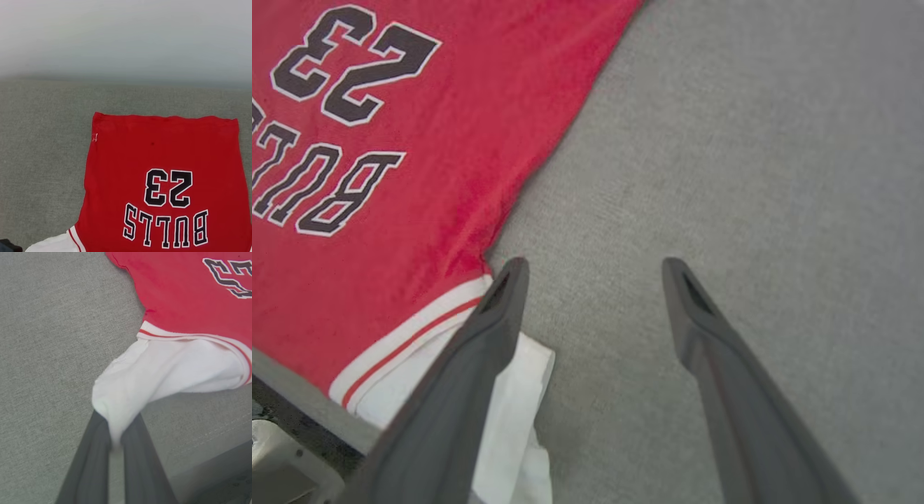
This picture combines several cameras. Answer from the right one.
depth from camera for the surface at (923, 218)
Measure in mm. 210 millimeters
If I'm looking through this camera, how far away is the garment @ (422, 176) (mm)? 205 millimeters
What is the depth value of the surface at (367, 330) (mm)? 185 millimeters
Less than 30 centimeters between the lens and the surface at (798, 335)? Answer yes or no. yes
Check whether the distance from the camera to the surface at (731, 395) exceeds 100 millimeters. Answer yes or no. no
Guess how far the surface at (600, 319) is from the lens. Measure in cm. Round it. 19 centimeters
